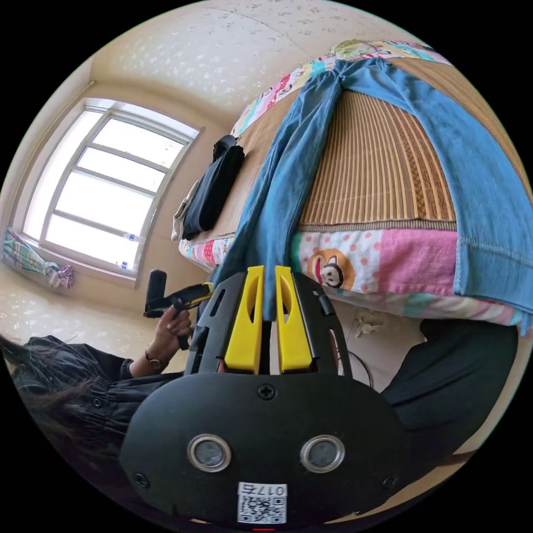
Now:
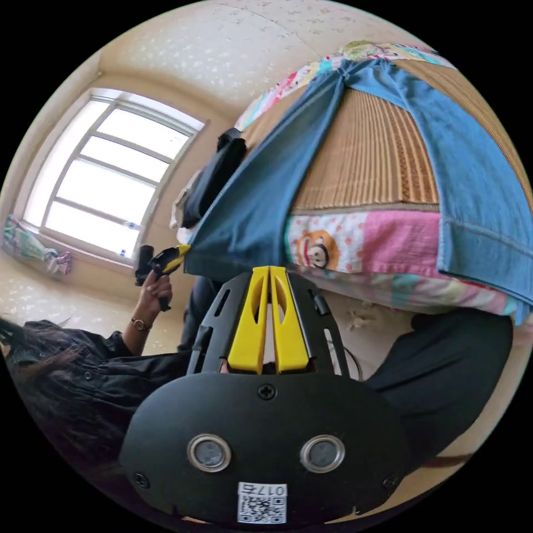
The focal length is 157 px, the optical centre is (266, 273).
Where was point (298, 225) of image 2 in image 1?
[308, 242]
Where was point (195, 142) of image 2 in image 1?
[191, 151]
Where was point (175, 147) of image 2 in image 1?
[170, 156]
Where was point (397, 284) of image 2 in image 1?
[412, 302]
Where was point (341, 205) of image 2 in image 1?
[353, 221]
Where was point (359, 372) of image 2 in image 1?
[370, 378]
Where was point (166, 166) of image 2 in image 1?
[163, 175]
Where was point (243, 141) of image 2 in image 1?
[240, 148]
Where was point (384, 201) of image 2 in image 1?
[399, 219]
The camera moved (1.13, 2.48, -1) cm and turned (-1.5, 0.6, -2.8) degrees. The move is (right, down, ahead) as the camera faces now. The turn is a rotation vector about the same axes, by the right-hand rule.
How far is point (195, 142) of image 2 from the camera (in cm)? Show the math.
Same point in image 1: (191, 151)
Lens distortion: too large to triangulate
Depth ≈ 122.5 cm
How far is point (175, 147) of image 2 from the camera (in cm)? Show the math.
Same point in image 1: (170, 156)
Lens distortion: too large to triangulate
Depth ≈ 127.0 cm
